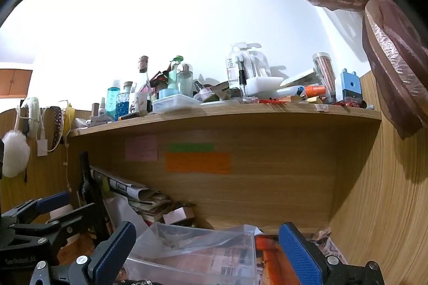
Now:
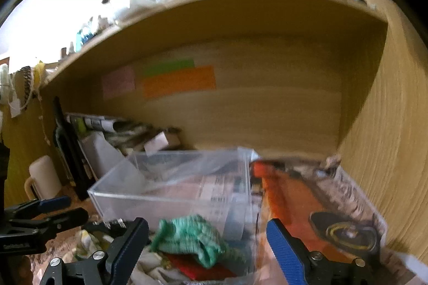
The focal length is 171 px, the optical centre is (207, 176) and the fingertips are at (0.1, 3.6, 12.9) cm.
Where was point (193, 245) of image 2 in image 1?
out of view
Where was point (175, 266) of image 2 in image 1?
out of view
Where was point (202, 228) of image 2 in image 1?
out of view
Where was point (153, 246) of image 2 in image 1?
out of view
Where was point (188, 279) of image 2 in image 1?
out of view
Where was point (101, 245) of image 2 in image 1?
out of view
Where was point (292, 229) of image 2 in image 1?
out of view
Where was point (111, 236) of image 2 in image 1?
out of view
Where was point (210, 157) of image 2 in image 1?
[220, 232]
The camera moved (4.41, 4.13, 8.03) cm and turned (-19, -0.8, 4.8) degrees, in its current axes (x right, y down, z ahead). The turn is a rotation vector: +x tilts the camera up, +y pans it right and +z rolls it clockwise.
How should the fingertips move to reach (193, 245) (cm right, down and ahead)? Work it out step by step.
In image 1: out of view, so can't triangulate
Estimated depth: about 15.4 cm
Right of the camera: about -1.3 cm
Down from the camera: about 6.6 cm
From the fingertips = (right, down, depth) - fingertips = (-1.3, 6.6, 15.4) - (0.1, 3.6, 12.9) = (-1.4, 3.0, 2.5) cm
Between the fingers? no
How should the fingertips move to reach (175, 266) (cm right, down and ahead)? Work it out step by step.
In image 1: out of view, so can't triangulate
Estimated depth: about 14.4 cm
Right of the camera: about -3.0 cm
Down from the camera: about 8.5 cm
From the fingertips = (right, down, depth) - fingertips = (-3.0, 8.5, 14.4) - (0.1, 3.6, 12.9) = (-3.1, 4.9, 1.5) cm
Between the fingers? no
